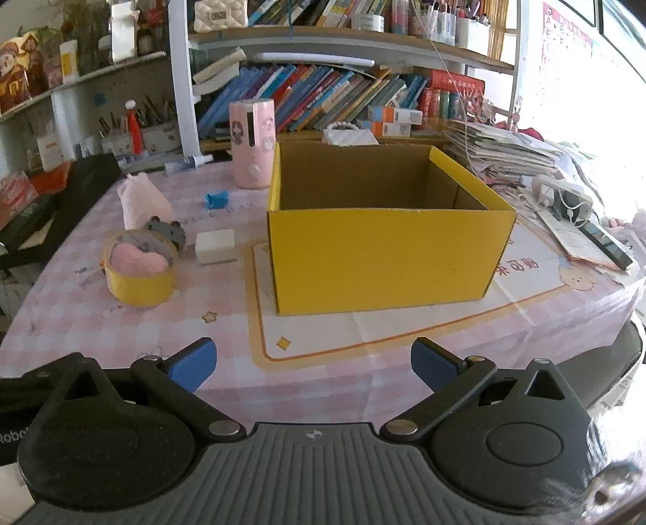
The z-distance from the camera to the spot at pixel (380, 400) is 275 mm.
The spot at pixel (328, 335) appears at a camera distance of 279 mm.
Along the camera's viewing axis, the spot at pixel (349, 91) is 695 mm out.
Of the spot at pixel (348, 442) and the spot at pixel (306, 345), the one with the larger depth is the spot at pixel (306, 345).
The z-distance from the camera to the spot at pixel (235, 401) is 240 mm.
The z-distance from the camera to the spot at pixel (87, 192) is 503 mm.
